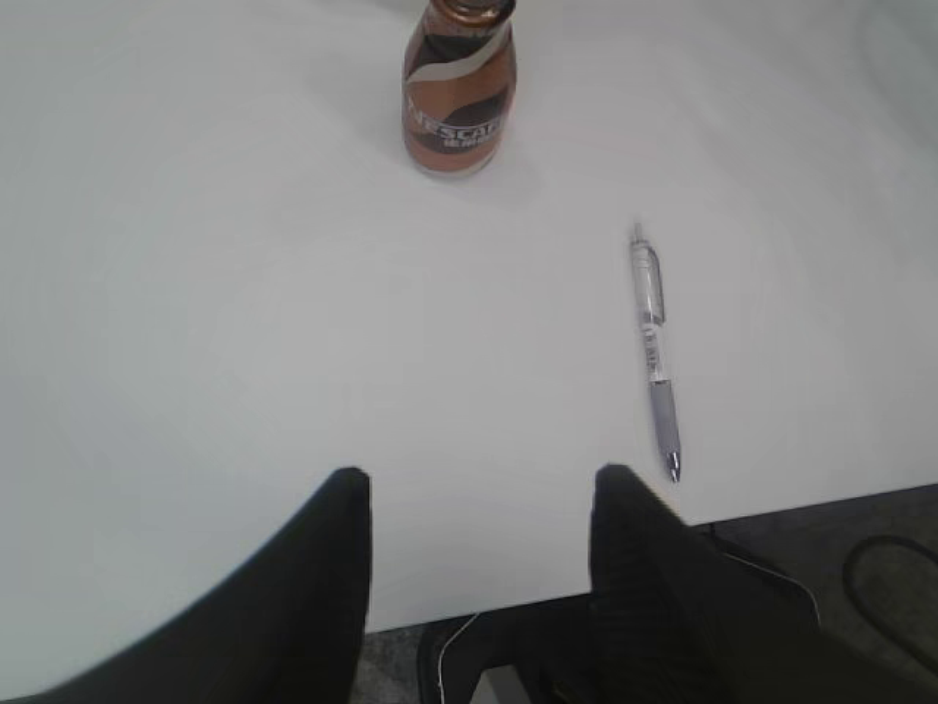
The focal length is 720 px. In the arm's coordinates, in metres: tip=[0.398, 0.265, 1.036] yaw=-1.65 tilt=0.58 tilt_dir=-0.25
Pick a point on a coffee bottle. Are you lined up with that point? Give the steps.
Coffee bottle: pixel (460, 72)
Where the gripper would land: (420, 490)
Gap right in the image ≈ 0.010 m
Gap up in the image ≈ 0.185 m
Image right, in the arm's axes = (cos(yaw), sin(yaw)) = (cos(-1.65), sin(-1.65)) = (-0.079, -0.997)
Image up, in the arm's axes = (-sin(yaw), cos(yaw)) = (0.997, -0.079)
Move = gap right · image right + gap up · image up = 0.010 · (-0.079, -0.997) + 0.185 · (0.997, -0.079) = (0.184, -0.025) m
Target = tip + move = (0.398, 0.265) + (0.184, -0.025) = (0.582, 0.240) m
Length of the move = √(0.184² + (-0.025)²) = 0.186 m
Lined up (within 0.02 m)? 0.186 ≥ 0.02, so no
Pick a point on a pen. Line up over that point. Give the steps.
Pen: pixel (647, 267)
Where the gripper would land: (420, 490)
Gap right in the image ≈ 0.128 m
Gap up in the image ≈ 0.127 m
Image right, in the arm's axes = (cos(yaw), sin(yaw)) = (cos(-1.65), sin(-1.65)) = (-0.079, -0.997)
Image up, in the arm's axes = (-sin(yaw), cos(yaw)) = (0.997, -0.079)
Move = gap right · image right + gap up · image up = 0.128 · (-0.079, -0.997) + 0.127 · (0.997, -0.079) = (0.117, -0.138) m
Target = tip + move = (0.398, 0.265) + (0.117, -0.138) = (0.515, 0.127) m
Length of the move = √(0.117² + (-0.138)²) = 0.181 m
Lined up already (within 0.02 m)? 0.181 ≥ 0.02, so no
